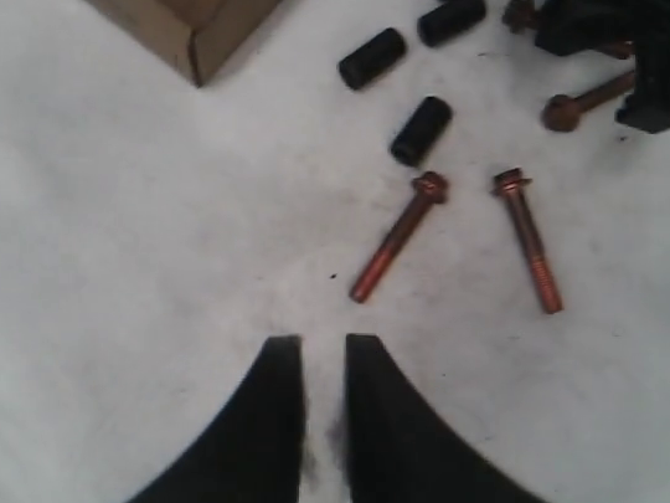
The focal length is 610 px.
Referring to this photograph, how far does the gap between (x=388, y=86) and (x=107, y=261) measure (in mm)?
165

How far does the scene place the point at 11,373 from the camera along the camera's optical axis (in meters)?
0.28

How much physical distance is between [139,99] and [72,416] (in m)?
0.15

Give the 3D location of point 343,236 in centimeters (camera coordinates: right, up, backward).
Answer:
(0.4, 0.7, -30.1)

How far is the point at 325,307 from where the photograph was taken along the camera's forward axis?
296mm

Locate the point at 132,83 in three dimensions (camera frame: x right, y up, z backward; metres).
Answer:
(-0.103, 0.085, -0.303)

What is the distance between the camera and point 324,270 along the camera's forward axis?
0.30 m

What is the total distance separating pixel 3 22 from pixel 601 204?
12.46 inches

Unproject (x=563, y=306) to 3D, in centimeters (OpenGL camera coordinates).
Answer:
(11.1, -2.6, -30.6)

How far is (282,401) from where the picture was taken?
90 millimetres

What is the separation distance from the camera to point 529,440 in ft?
0.97

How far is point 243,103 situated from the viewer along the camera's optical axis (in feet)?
1.01

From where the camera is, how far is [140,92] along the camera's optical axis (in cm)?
30.3

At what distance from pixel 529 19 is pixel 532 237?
114 mm

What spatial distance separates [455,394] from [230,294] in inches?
4.56

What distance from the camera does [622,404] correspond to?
0.990 feet

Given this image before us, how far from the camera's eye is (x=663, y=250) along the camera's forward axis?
0.32 metres

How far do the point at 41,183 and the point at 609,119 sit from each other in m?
0.29
